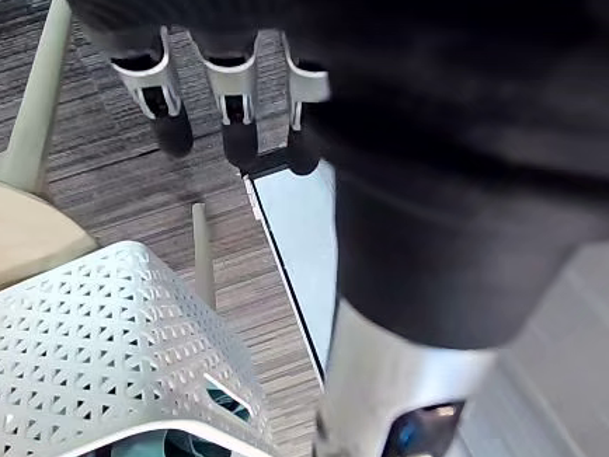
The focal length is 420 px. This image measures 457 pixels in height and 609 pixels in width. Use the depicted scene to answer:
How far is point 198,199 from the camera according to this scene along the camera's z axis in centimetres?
78.0

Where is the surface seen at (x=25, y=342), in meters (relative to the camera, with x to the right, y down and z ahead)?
(-0.179, 0.073, 0.261)

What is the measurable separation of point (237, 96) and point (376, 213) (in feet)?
0.32

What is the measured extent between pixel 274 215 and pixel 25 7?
16.13 inches

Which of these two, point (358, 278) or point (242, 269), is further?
point (242, 269)

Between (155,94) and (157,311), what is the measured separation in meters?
0.18

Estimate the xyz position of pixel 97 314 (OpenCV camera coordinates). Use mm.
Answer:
(-133, 55, 263)

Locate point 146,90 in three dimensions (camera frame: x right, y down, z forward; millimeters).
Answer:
(-49, -42, 130)

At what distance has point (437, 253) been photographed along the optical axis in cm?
6.4

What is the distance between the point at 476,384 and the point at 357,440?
2.8cm

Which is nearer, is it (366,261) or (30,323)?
(366,261)

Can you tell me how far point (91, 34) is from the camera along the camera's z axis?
0.09 meters

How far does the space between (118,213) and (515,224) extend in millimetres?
779

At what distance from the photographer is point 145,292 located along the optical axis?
0.28 meters

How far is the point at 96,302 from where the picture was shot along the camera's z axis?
269mm

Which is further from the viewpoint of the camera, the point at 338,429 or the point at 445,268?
the point at 338,429

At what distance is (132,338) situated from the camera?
0.816 feet

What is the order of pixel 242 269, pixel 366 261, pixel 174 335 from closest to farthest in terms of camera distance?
pixel 366 261
pixel 174 335
pixel 242 269

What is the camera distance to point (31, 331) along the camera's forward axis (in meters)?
0.27

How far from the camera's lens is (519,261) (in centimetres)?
6.6

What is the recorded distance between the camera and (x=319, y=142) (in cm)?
6.8

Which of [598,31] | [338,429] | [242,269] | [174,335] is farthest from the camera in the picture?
[242,269]

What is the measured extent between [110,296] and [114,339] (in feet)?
0.11
